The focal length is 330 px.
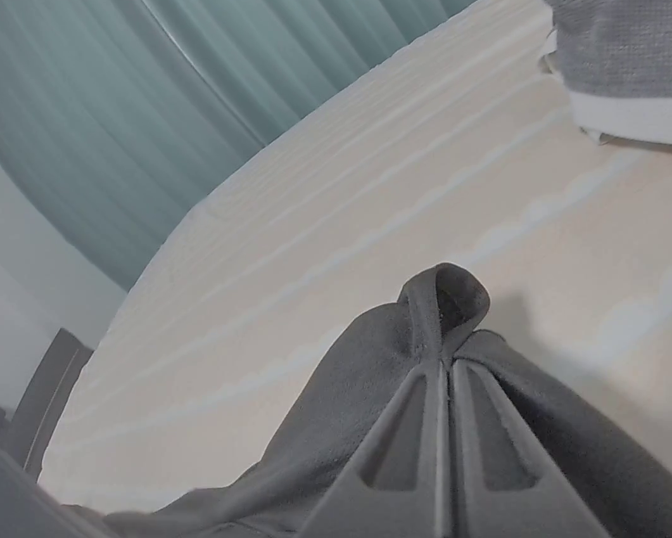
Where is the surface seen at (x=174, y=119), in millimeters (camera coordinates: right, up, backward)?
(-804, 652, -1451)

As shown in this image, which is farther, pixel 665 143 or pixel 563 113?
pixel 563 113

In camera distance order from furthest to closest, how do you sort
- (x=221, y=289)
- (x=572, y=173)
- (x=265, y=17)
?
(x=265, y=17)
(x=221, y=289)
(x=572, y=173)

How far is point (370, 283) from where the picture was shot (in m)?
0.212

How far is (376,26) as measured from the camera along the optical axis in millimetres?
1073

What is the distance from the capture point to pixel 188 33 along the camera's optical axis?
46.08 inches

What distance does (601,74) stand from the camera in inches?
4.49

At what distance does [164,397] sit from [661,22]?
1.590ft

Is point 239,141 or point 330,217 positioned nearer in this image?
point 330,217

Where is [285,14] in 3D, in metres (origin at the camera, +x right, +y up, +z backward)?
(-0.263, 0.968, -1.086)

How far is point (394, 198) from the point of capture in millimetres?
257

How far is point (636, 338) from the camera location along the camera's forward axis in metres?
0.082

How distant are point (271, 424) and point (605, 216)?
0.212 m

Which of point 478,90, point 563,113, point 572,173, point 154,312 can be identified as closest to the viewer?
point 572,173

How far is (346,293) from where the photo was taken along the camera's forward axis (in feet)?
0.732

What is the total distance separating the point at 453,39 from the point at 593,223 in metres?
0.596

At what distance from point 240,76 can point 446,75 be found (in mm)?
1206

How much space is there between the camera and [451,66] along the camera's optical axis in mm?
389

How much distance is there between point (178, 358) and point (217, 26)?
1354 mm

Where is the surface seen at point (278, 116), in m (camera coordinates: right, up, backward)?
(-0.284, 0.657, -1.393)

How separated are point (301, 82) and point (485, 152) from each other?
1298 mm

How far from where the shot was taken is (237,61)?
4.071 ft

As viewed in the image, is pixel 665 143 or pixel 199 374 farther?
pixel 199 374
